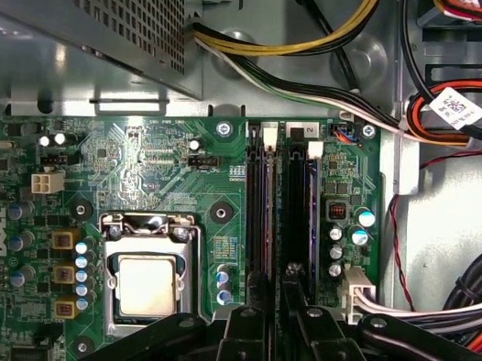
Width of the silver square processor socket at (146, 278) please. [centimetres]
3.1
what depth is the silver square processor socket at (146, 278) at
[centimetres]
18.6
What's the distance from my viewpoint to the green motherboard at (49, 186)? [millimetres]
183
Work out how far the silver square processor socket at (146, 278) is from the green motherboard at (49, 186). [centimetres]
6.8
